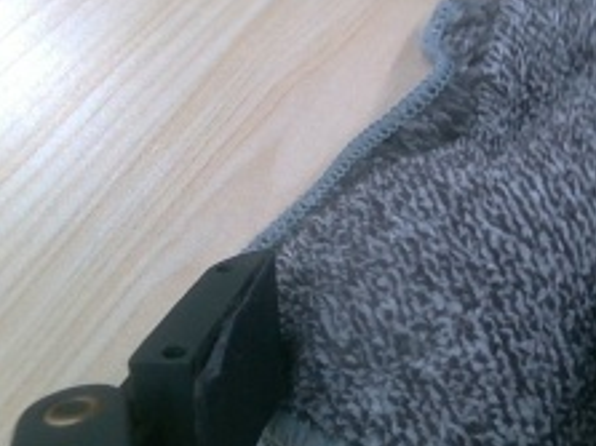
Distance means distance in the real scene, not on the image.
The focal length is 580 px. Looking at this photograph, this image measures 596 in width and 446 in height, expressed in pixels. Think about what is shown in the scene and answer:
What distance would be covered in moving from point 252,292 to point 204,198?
7.6 centimetres

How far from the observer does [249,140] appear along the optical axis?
0.168 m

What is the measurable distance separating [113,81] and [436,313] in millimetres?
134

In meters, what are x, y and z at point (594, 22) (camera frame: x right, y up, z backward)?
(0.072, 0.049, -0.134)

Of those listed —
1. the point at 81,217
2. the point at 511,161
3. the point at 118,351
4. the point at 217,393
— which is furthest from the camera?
the point at 81,217

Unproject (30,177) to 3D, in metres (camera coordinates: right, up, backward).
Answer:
(-0.071, 0.012, -0.171)

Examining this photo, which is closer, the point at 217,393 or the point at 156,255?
the point at 217,393

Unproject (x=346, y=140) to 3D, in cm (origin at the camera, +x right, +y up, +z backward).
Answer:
(1.4, 2.3, -16.3)

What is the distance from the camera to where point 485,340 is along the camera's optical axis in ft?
0.280

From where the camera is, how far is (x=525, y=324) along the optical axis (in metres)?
0.086

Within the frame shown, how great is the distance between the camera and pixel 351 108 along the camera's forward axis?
168mm

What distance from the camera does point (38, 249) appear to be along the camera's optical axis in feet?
0.523

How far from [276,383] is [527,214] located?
0.050m

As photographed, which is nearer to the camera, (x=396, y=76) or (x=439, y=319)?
(x=439, y=319)

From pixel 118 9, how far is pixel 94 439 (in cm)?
16.7

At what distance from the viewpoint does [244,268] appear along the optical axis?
0.094 m

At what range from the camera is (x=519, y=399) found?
0.268 feet

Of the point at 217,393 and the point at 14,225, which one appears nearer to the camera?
the point at 217,393

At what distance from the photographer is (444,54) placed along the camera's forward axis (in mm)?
147

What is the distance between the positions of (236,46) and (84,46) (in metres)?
0.047

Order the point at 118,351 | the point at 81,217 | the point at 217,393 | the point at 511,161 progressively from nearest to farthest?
the point at 217,393, the point at 511,161, the point at 118,351, the point at 81,217

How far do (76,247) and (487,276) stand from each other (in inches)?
4.32

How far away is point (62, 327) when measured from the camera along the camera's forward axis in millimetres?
147
